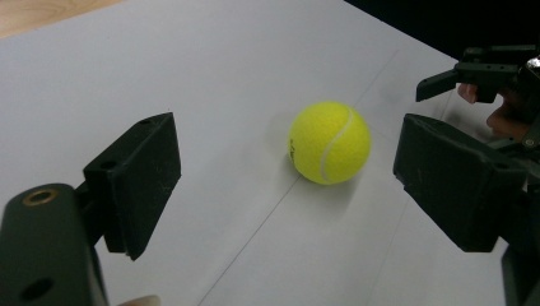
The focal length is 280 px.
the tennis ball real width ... 61 mm
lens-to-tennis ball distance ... 198 mm
